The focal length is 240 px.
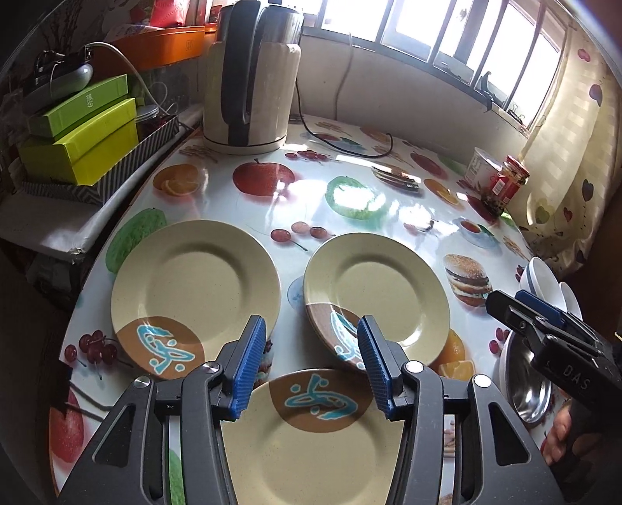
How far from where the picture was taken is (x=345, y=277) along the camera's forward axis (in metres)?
0.217

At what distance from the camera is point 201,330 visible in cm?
16.3

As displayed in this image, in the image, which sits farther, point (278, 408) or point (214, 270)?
point (214, 270)

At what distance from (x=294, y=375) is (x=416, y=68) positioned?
2.105 ft

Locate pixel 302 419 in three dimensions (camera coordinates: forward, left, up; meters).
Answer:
(0.143, 0.005, -0.113)

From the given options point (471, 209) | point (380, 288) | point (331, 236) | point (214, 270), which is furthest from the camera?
point (471, 209)

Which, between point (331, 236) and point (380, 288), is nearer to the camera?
point (380, 288)

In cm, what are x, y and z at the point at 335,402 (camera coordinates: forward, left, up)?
(15.1, -1.9, -10.3)

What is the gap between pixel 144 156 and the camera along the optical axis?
281 millimetres

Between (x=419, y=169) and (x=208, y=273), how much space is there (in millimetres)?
441

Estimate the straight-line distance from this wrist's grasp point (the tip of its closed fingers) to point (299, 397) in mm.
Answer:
64

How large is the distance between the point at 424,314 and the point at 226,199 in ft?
0.810

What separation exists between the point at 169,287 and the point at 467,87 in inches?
29.04

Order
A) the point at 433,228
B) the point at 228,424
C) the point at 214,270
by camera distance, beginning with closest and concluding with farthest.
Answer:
the point at 228,424 < the point at 214,270 < the point at 433,228

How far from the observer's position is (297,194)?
28.8cm

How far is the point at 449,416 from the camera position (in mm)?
158

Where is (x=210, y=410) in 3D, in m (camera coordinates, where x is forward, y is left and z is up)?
(0.055, 0.029, -0.044)

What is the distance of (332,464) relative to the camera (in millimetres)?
124

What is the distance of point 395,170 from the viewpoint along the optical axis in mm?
393

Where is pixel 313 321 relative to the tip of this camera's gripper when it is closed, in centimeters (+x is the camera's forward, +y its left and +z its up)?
(4.1, -0.3, -1.0)

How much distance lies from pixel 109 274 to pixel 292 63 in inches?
13.41

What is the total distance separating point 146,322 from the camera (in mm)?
151

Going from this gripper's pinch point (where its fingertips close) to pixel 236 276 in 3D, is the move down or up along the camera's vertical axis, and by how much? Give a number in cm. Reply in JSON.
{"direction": "up", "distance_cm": 2.1}

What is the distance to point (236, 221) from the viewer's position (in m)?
0.242

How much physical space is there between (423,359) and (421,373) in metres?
0.125

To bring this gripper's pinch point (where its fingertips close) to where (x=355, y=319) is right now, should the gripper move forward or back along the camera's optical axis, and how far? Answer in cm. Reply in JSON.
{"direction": "forward", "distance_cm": 6.3}
